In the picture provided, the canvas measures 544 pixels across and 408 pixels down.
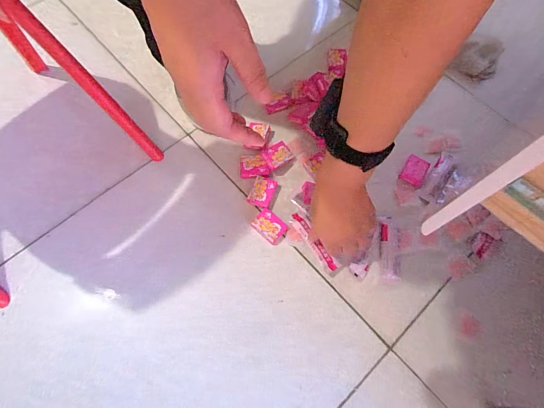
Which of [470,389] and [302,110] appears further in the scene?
[302,110]

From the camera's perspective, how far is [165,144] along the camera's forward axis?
58.2 centimetres

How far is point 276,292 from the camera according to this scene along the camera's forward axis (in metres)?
0.49

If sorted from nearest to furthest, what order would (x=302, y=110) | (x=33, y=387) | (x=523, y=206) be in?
(x=523, y=206), (x=33, y=387), (x=302, y=110)

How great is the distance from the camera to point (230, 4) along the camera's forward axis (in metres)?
0.21

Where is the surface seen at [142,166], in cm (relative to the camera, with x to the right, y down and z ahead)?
(-24.1, -7.0, 57.3)

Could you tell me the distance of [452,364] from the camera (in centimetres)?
45.6

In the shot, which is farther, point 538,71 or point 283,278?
point 538,71

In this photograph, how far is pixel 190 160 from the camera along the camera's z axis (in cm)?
57.6

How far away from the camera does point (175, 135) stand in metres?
0.59

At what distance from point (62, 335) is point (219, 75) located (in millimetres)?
468

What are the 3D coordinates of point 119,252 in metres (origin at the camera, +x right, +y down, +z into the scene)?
(-0.254, 0.081, 0.514)

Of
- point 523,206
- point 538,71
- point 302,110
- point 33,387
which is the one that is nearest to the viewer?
point 523,206

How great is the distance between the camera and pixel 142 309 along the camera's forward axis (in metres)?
0.48

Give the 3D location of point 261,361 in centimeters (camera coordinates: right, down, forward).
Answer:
(-1.5, 23.4, 46.0)

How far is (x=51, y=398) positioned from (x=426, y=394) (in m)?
0.54

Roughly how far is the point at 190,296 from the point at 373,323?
0.29 meters

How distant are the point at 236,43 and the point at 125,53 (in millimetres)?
557

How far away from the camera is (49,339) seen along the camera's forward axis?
46.2cm

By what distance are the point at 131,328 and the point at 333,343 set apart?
1.014ft

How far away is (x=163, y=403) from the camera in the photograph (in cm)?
43.9

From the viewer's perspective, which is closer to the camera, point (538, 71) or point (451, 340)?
point (451, 340)

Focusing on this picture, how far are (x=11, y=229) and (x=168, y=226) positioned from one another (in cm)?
25.2
